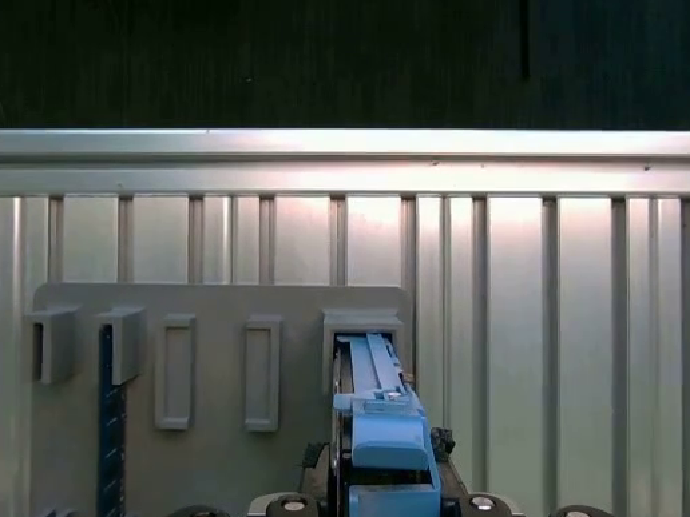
> Compute the depth of point x=572, y=405 in camera coordinates. A rough figure will do. Reply in plain English.
Point x=572, y=405 sits 297 millimeters from the camera.
> Let me know whether the disk at x=379, y=428 is farther from the camera than 87 millimeters. Write 1 for yes and 0 for no.
1
> Give an estimate of the distance between point x=447, y=222 and the disk at x=379, y=428. A rough figure will do. Reply in plain English.
The disk at x=379, y=428 lies at a distance from point x=447, y=222 of about 185 millimeters.
> Please determine how far apart point x=198, y=408 and point x=280, y=221 are. A rough figure will do. Reply in plain English.
Taking depth into account, point x=198, y=408 and point x=280, y=221 are 110 millimeters apart.
> Camera-to-point x=280, y=221 range? A rough figure will do. Reply in plain English.
Seen from the camera, point x=280, y=221 lies at a depth of 294 millimeters.
